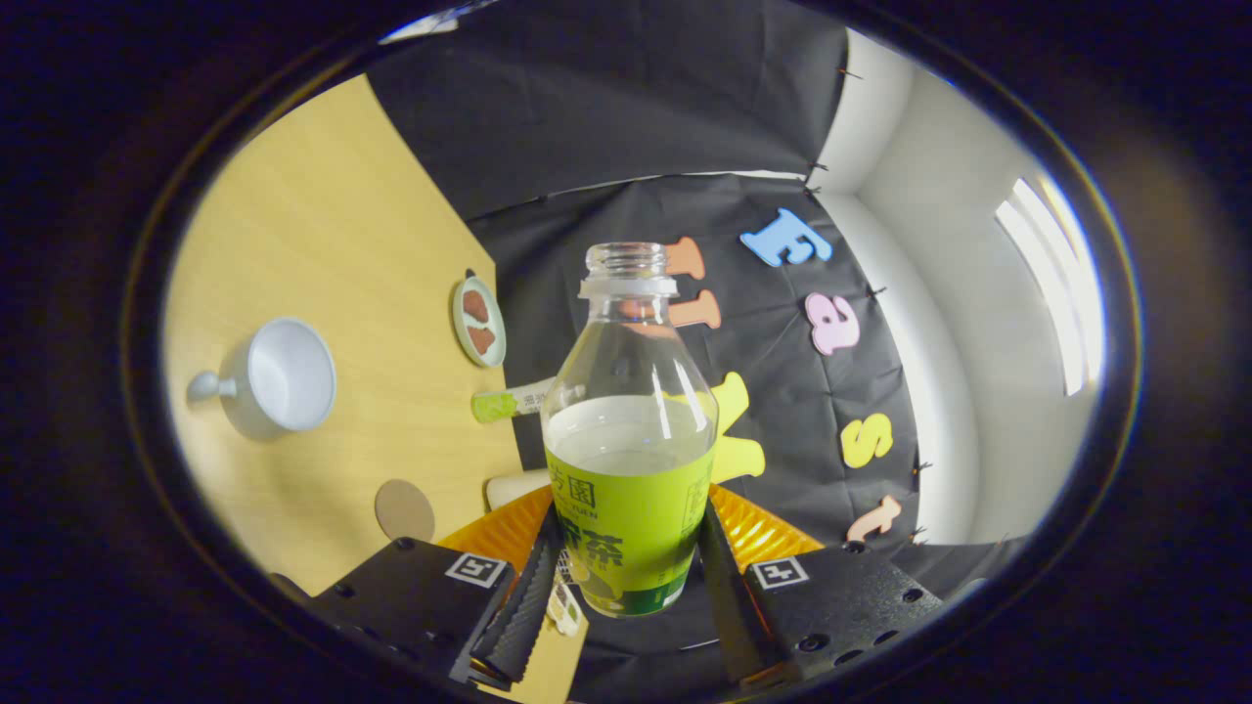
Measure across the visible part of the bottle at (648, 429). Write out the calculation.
Physical size ≈ 5.8 cm
Edge pixels: (543, 429), (715, 429)
Size in pixels = 715 - 543 = 172 px
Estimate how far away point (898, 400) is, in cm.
86.0
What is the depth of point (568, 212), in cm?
86.9
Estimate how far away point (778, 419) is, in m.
0.802
